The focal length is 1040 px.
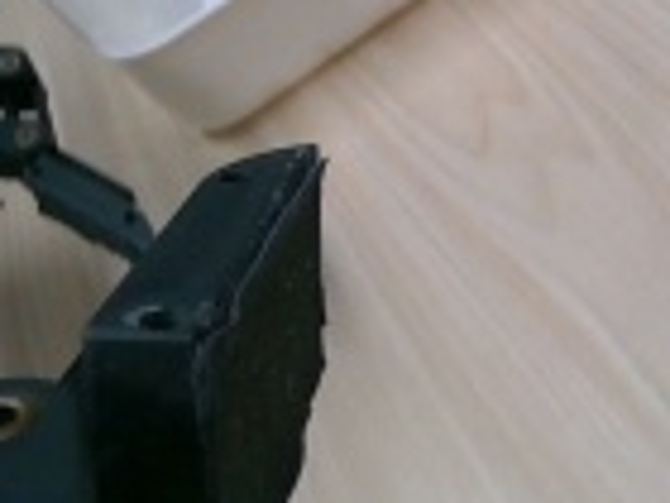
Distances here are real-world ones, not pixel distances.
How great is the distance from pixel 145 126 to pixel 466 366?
0.200 metres

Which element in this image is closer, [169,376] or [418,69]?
[169,376]

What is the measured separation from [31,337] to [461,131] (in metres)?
0.162

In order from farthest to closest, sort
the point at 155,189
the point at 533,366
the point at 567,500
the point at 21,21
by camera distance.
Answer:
1. the point at 21,21
2. the point at 155,189
3. the point at 533,366
4. the point at 567,500

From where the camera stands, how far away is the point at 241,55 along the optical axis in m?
0.358

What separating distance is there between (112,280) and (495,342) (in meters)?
0.153

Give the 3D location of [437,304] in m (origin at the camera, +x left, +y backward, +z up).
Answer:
(-0.029, -0.288, -0.014)

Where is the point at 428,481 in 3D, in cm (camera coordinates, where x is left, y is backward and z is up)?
(-2.3, -25.7, -5.5)

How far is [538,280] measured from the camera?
276mm

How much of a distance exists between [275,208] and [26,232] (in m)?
0.343

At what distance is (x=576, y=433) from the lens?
243 mm

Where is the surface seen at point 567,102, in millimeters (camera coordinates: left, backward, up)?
(-71, -309, 45)

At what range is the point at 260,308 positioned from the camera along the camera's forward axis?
8.3 cm

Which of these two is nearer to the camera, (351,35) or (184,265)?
(184,265)

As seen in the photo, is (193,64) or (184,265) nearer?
(184,265)

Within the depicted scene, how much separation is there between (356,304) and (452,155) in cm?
5.6

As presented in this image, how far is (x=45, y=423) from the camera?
71 millimetres

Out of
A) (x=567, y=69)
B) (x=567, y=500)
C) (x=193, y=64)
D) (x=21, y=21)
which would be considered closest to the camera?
(x=567, y=500)

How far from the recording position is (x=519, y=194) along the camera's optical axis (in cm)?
29.8

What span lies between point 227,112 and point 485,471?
0.177 metres

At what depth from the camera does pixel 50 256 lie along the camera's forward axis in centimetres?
39.7

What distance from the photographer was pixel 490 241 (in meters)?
0.292

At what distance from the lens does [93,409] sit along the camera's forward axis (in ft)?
0.244
